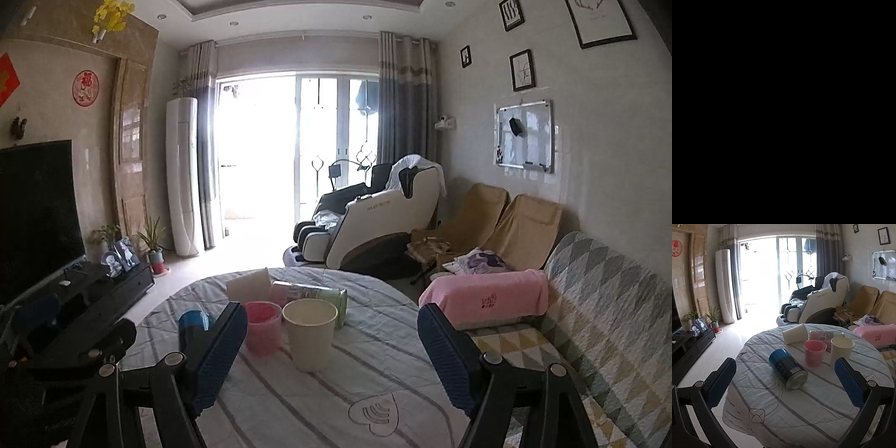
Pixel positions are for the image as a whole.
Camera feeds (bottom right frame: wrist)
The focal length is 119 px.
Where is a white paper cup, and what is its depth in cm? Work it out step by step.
Pixel: (795, 333)
Endpoints: (783, 338), (807, 331)
Span in the image = sqrt((807 - 783)**2 + (338 - 331)**2) = 25 px
Real span ~ 9.6 cm
Distance from the camera = focal length * real span / span in the image = 119 * 9.6 / 25 = 45.7 cm
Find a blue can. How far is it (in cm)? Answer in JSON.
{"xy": [788, 369], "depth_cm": 26.6}
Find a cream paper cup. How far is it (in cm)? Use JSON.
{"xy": [842, 350], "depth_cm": 28.4}
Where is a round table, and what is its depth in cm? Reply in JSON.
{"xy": [787, 405], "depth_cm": 22.4}
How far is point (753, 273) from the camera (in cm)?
298.5
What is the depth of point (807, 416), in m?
0.19
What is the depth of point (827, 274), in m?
2.46
